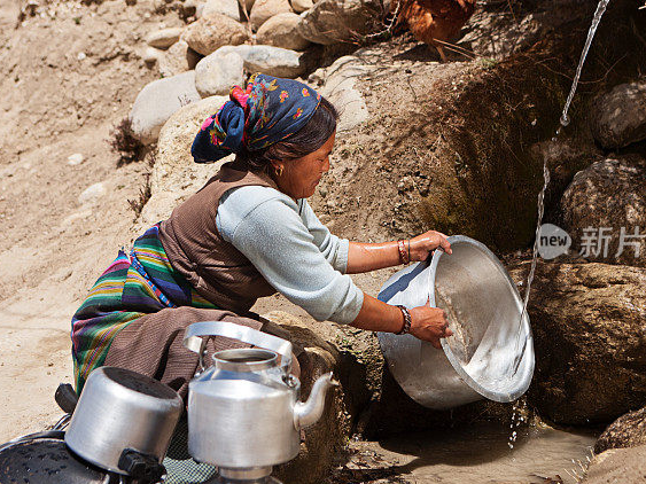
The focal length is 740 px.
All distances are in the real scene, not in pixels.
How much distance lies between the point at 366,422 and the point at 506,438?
796 millimetres

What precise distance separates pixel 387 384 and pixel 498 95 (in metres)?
2.52

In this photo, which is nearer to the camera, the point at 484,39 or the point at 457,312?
the point at 457,312

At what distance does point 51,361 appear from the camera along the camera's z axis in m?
4.66

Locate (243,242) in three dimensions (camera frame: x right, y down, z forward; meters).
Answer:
(-0.29, 0.00, 2.75)

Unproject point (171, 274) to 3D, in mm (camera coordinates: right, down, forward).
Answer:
(-602, 130, 2954)

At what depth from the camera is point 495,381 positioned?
12.5ft

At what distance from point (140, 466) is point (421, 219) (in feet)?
10.1

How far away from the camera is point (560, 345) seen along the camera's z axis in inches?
162

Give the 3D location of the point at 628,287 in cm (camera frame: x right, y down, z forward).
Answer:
(165, 24, 398)

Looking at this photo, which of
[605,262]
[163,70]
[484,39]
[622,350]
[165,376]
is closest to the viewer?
[165,376]

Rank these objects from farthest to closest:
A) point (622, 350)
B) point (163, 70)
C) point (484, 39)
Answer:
point (163, 70)
point (484, 39)
point (622, 350)

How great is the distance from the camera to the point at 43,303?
575 cm

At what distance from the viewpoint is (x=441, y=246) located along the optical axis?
3.45 metres

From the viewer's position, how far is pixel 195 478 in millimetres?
2702

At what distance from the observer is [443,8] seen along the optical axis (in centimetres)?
578

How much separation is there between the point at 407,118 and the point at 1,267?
3.94 meters

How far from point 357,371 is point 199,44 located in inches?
199

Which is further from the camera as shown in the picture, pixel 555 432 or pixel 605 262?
pixel 605 262

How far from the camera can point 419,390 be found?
351 centimetres

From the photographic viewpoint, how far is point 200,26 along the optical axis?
783 centimetres

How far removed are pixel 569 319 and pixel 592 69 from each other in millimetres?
2430
